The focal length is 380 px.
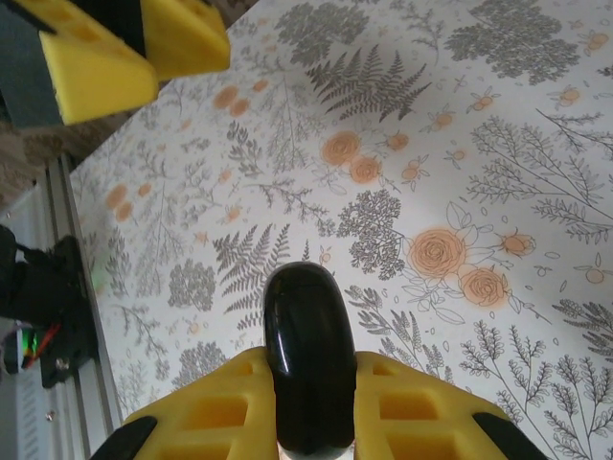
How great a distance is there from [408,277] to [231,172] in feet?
0.791

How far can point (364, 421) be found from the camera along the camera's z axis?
6.3cm

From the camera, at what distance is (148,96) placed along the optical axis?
159 mm

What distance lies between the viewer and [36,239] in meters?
0.551

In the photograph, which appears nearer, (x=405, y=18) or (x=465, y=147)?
(x=465, y=147)

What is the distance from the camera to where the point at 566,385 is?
0.215 metres

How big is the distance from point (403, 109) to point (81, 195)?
47.8cm

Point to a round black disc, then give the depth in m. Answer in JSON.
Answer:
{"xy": [306, 355], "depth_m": 0.077}

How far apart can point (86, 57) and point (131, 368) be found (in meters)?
0.315

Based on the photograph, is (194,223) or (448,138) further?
(194,223)

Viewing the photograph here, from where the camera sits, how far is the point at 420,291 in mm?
276

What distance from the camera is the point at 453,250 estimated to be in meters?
0.279

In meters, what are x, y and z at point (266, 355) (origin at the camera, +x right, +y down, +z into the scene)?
(-0.010, 0.029, 0.087)

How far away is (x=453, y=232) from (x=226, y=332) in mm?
211

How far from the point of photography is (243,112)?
468 mm

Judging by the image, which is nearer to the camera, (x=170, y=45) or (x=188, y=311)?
(x=170, y=45)

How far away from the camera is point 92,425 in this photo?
356 millimetres

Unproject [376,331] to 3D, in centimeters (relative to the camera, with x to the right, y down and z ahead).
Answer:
(5.0, 7.5, 27.8)
